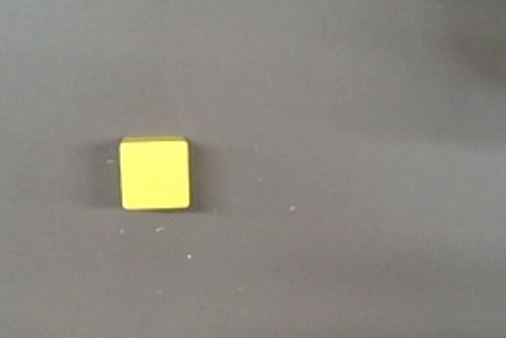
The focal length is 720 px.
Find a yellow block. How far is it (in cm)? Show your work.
Position in the image: (154, 162)
Edge pixels: (153, 139), (156, 209)
Size in pixels = √((156 − 153)² + (209 − 139)²) = 70 px
True size ≈ 5.2 cm
Depth = focal length × true size ÷ size in pixels = 720 × 5.2 ÷ 70 = 53.5 cm
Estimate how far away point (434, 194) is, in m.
0.593
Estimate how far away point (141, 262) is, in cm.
59.0
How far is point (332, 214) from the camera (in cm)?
59.2
